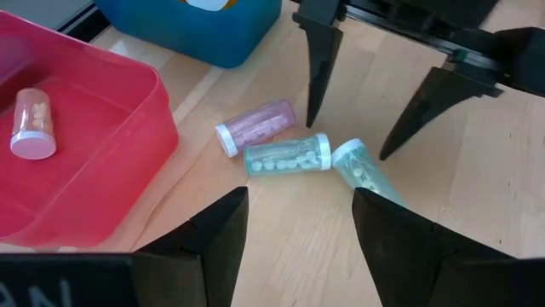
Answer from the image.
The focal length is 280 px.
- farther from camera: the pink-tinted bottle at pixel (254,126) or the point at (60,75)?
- Looks like the point at (60,75).
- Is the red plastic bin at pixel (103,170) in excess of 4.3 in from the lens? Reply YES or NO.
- YES
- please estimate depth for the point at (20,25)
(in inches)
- That's 8.8 in.
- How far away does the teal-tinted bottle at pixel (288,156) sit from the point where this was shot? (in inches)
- 8.2 in from the camera.
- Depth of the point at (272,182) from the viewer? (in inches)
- Depth: 8.5 in.
